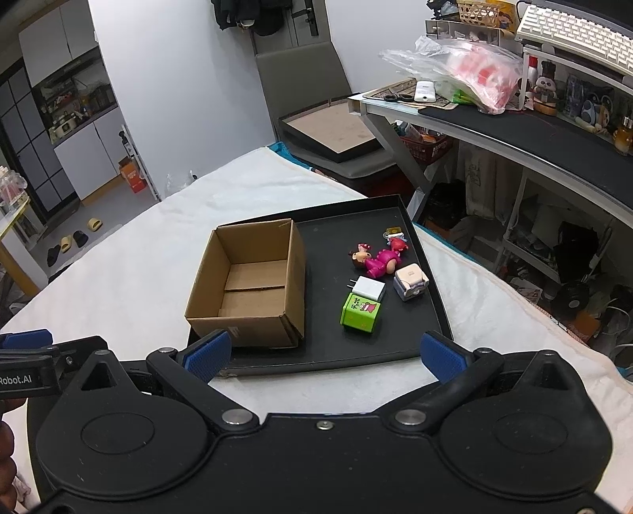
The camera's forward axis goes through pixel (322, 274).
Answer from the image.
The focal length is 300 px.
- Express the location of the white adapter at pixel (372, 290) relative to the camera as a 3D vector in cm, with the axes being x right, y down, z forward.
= (7.5, 4.5, 45.9)
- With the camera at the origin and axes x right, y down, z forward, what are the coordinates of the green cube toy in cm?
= (4.8, 7.2, 40.4)
